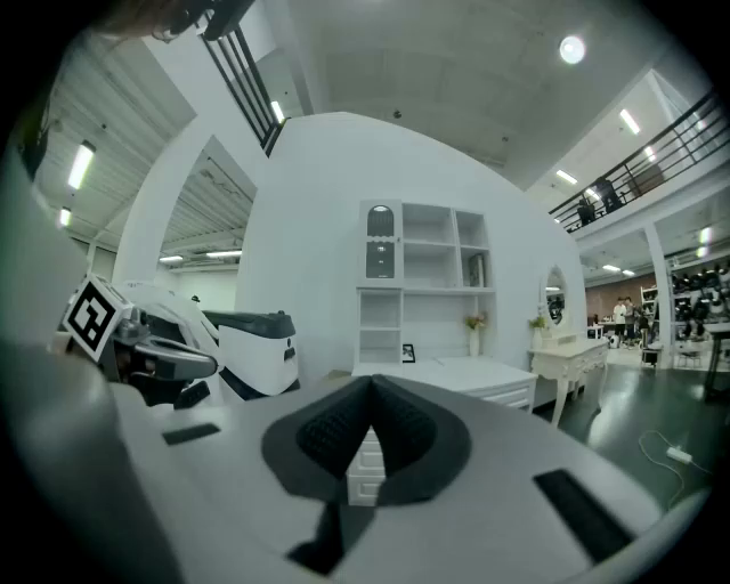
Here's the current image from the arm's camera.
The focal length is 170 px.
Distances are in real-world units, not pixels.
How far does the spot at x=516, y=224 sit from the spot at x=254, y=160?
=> approximately 281 centimetres
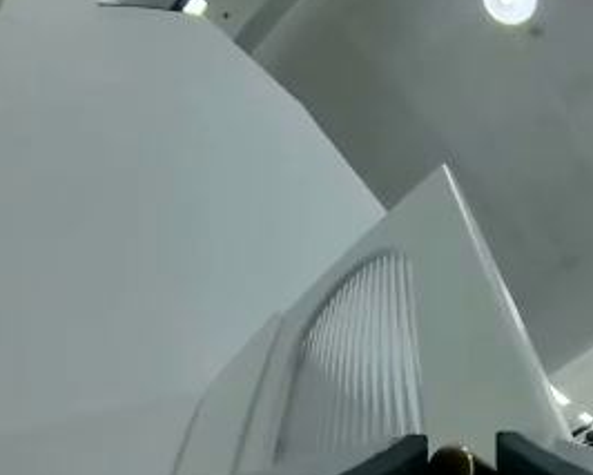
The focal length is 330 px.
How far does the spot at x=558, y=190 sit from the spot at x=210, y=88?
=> approximately 493 centimetres
